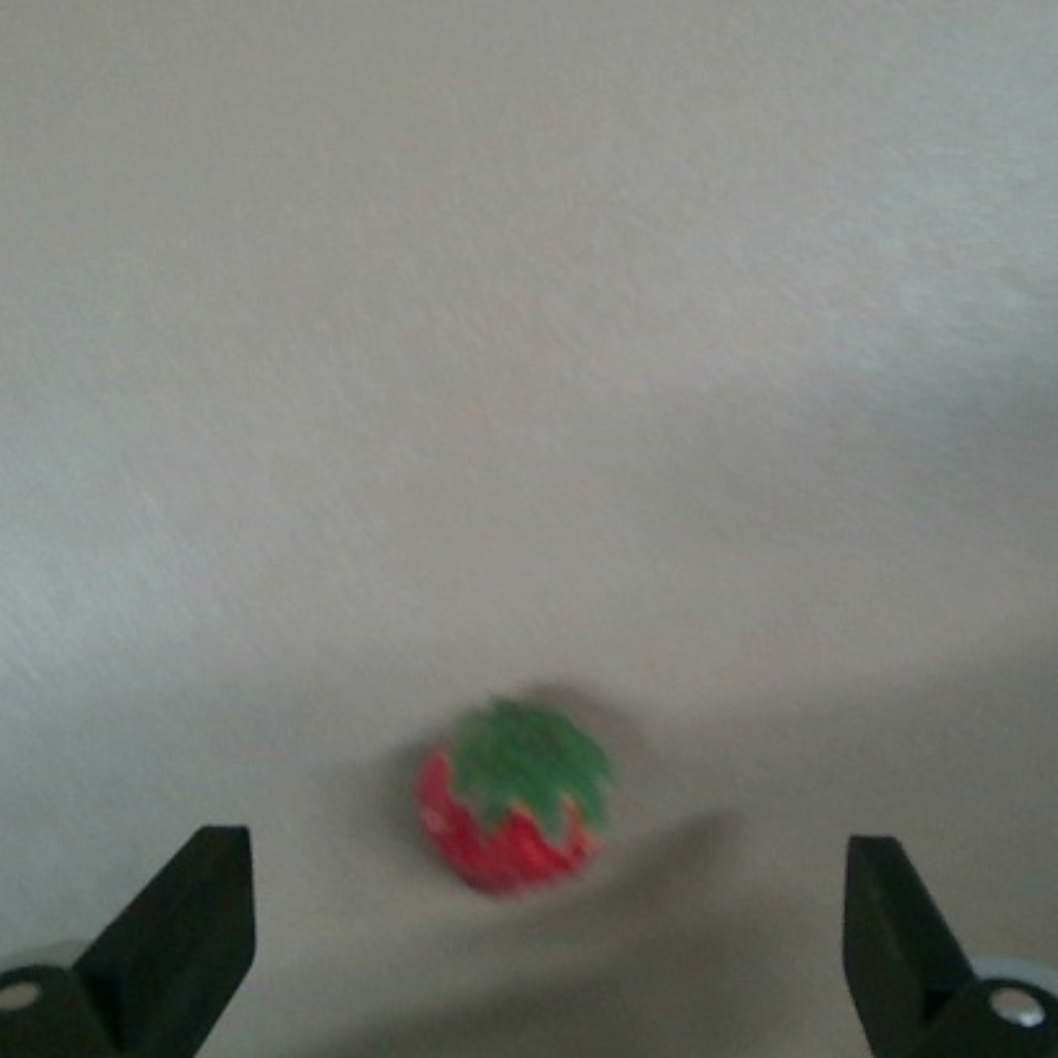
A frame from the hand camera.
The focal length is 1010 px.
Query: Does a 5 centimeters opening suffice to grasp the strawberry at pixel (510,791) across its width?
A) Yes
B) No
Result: A
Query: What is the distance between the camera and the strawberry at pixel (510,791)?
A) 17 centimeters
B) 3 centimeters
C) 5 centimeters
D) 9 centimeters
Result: A
